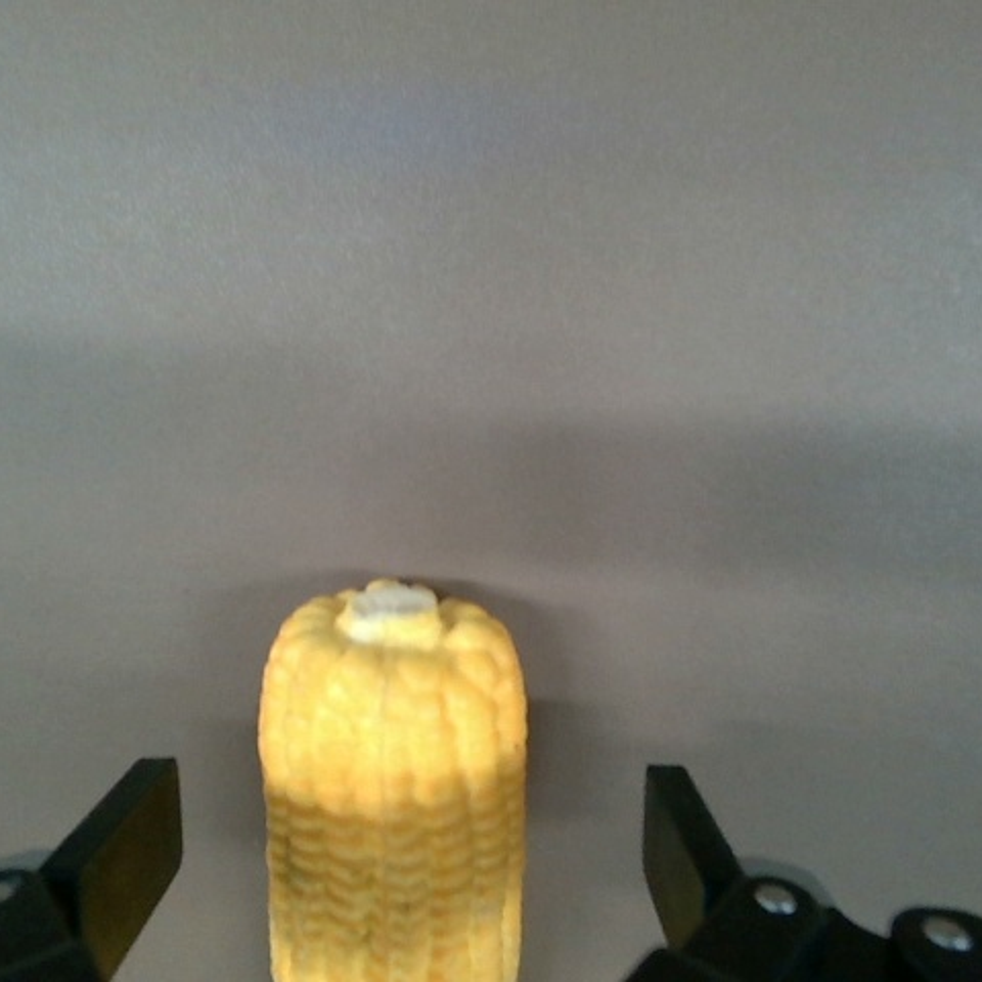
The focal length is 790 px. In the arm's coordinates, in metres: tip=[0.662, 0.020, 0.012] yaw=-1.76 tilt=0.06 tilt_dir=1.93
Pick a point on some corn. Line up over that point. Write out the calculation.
Corn: pixel (391, 725)
Where the gripper would land: (419, 782)
Gap right in the picture ≈ -0.001 m
Gap up in the picture ≈ 0.025 m
Picture right, in the arm's axes = (cos(yaw), sin(yaw)) = (cos(-1.76), sin(-1.76)) = (-0.188, -0.982)
Picture up, in the arm's axes = (-sin(yaw), cos(yaw)) = (0.982, -0.188)
Move = gap right × picture right + gap up × picture up = -0.001 × (-0.188, -0.982) + 0.025 × (0.982, -0.188) = (0.025, -0.004) m
New position = tip + move = (0.662, 0.020) + (0.025, -0.004) = (0.687, 0.016) m
Distance to move = √(0.025² + (-0.004)²) = 0.025 m
Already lined up (within 0.02 m)? 0.025 ≥ 0.02, so no
